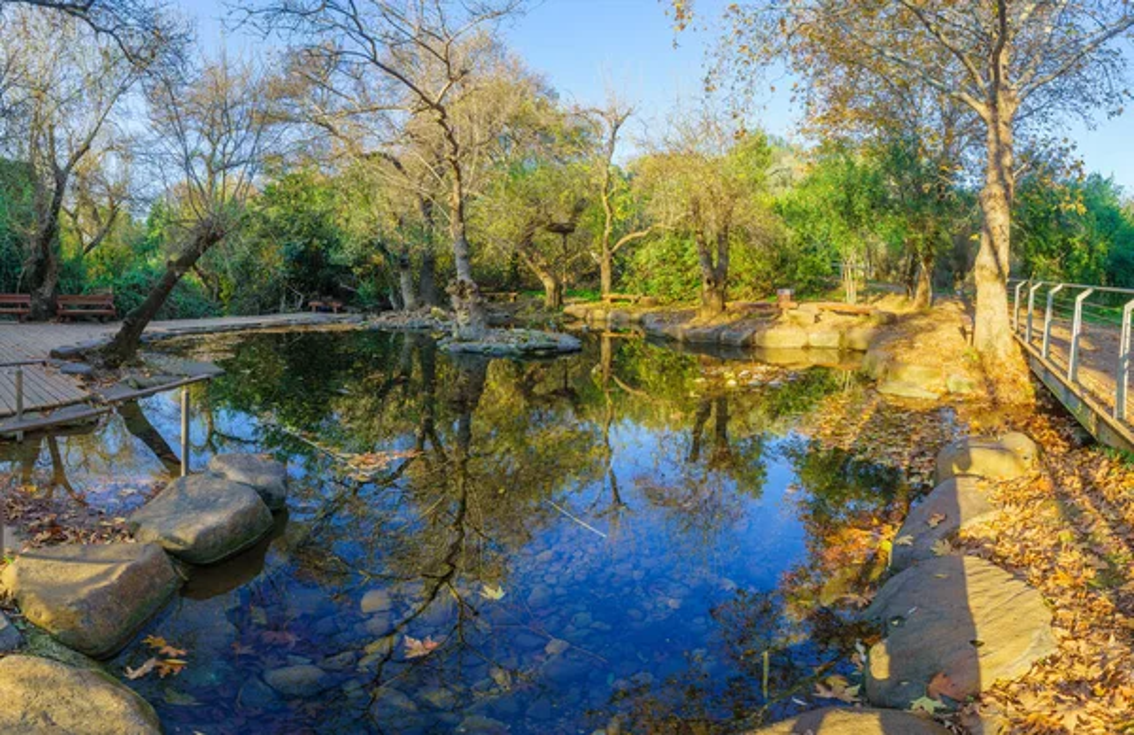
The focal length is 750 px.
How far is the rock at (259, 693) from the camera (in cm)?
446.5
